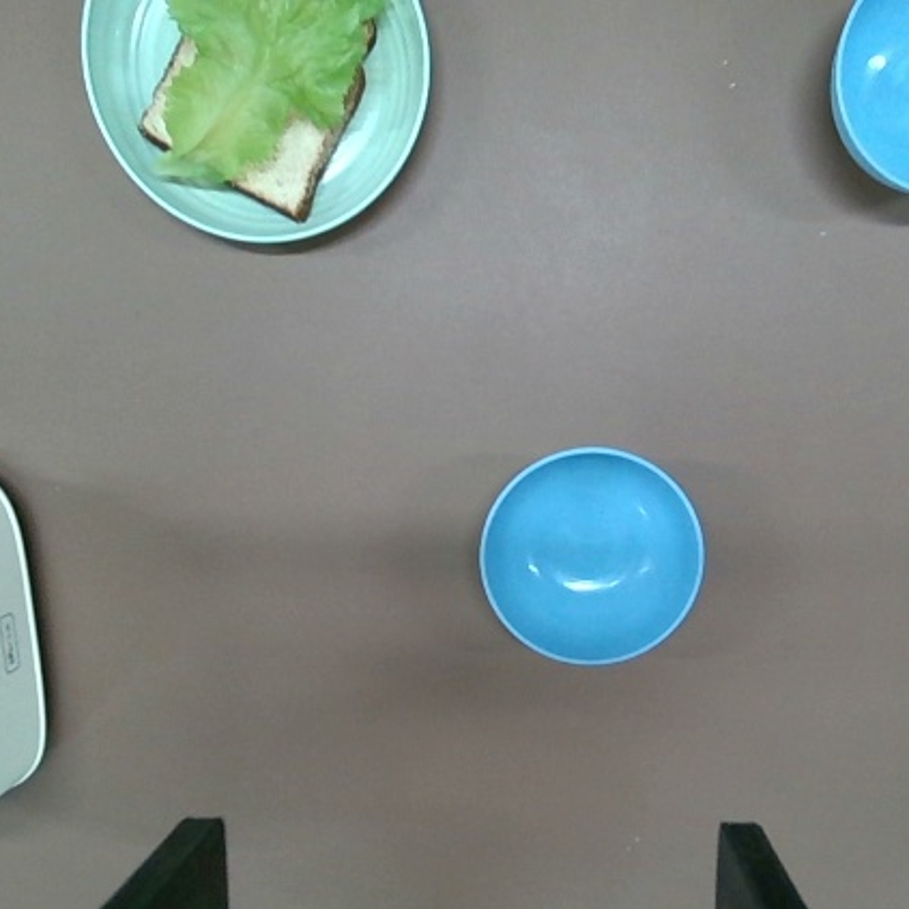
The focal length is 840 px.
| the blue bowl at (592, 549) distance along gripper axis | 39 centimeters |
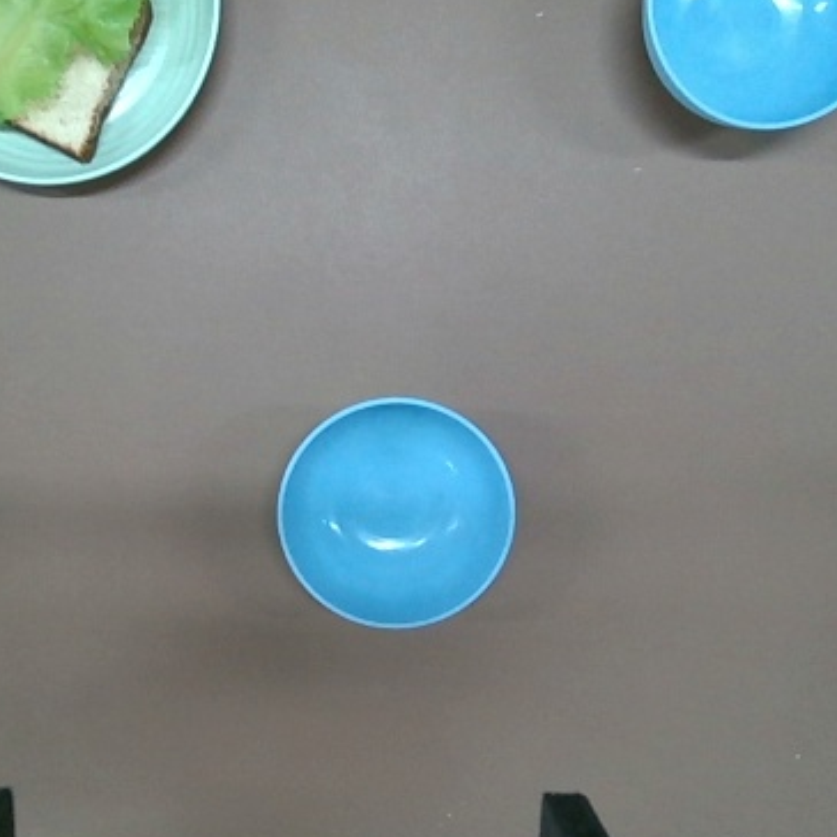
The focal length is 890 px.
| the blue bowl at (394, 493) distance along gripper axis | 39 centimeters |
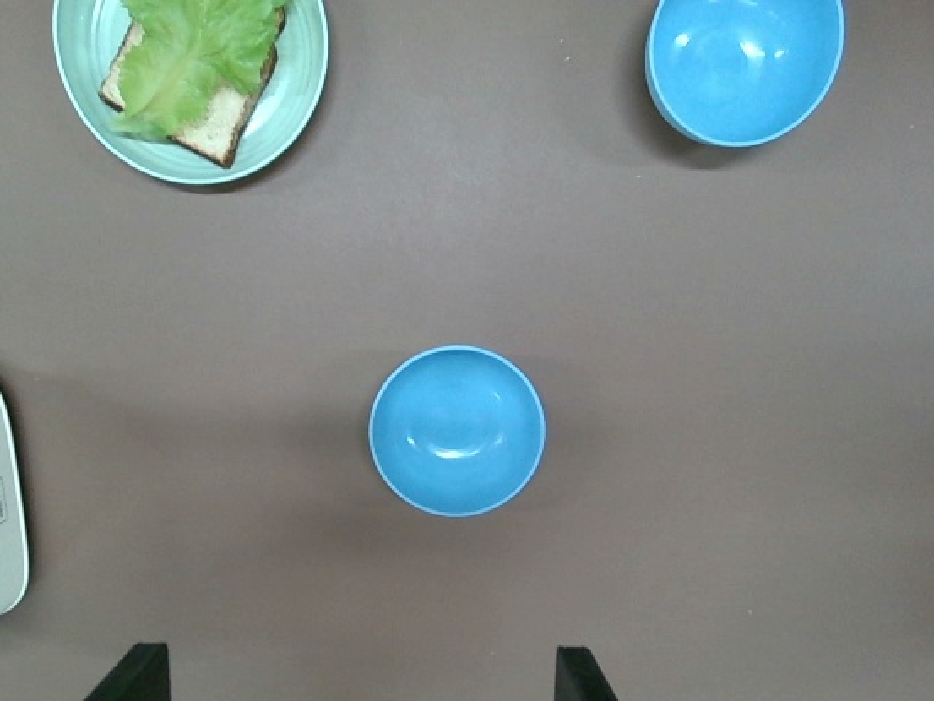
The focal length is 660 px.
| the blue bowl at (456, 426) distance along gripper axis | 39 centimeters |
